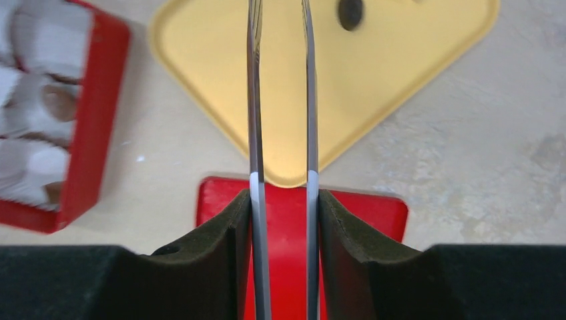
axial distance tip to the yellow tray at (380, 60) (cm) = 20
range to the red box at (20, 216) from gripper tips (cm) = 27
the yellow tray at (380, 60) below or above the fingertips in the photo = above
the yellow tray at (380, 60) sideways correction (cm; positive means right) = 10
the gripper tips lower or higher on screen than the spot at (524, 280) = higher
